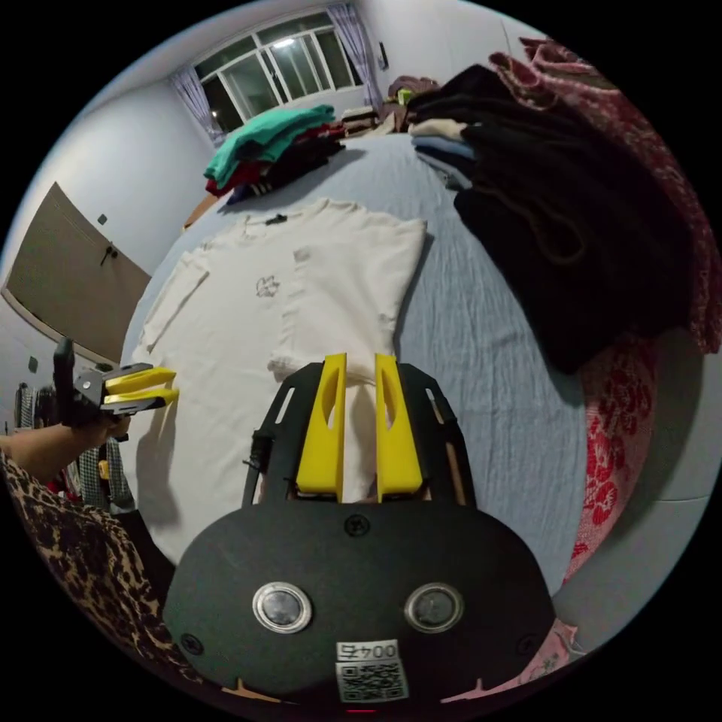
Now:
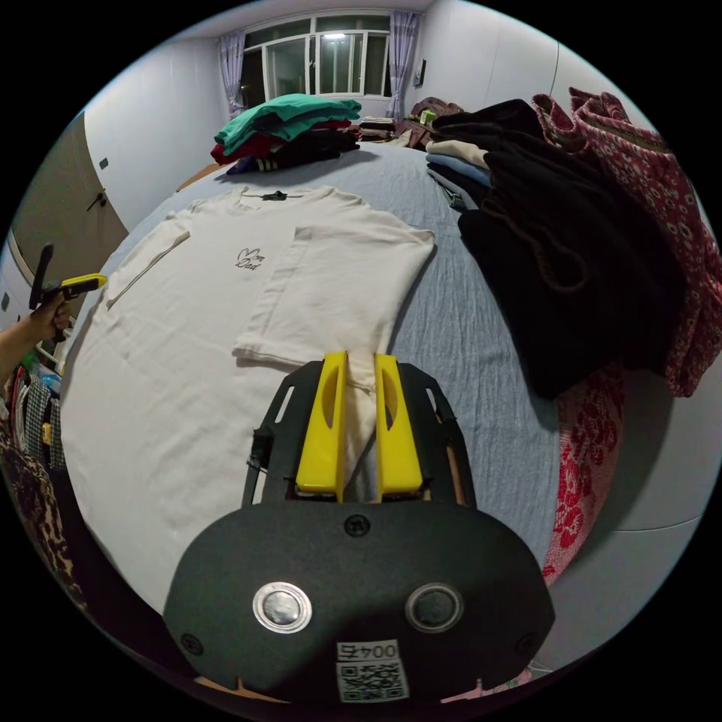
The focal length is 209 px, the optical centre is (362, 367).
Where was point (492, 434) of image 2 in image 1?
[510, 416]
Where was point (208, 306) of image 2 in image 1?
[240, 337]
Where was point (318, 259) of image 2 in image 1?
[327, 276]
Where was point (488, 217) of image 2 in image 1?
[480, 195]
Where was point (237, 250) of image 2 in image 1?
[254, 281]
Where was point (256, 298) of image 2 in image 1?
[280, 323]
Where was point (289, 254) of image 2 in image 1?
[301, 275]
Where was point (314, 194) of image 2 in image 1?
[312, 209]
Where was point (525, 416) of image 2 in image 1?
[545, 394]
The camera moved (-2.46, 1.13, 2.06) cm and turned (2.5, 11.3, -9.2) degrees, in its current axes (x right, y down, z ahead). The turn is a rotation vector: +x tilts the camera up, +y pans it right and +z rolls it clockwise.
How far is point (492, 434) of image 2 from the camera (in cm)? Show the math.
Same point in image 1: (510, 416)
Lens distortion: too large to triangulate
Estimated depth: about 16.7 cm
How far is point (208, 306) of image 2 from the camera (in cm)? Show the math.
Same point in image 1: (240, 337)
Lens distortion: too large to triangulate
Estimated depth: about 20.7 cm
